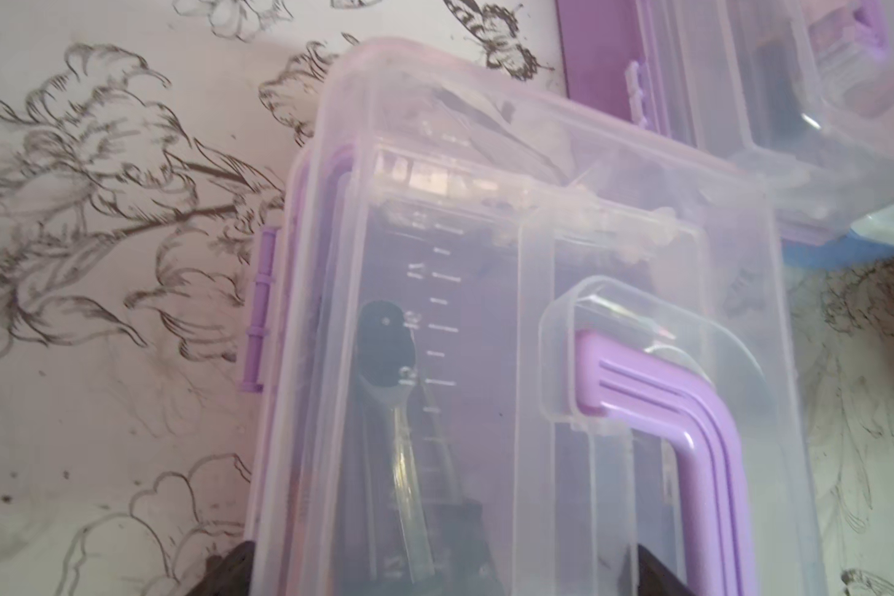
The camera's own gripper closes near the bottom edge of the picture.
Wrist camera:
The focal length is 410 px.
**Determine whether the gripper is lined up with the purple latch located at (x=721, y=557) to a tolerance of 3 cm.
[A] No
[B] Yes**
A

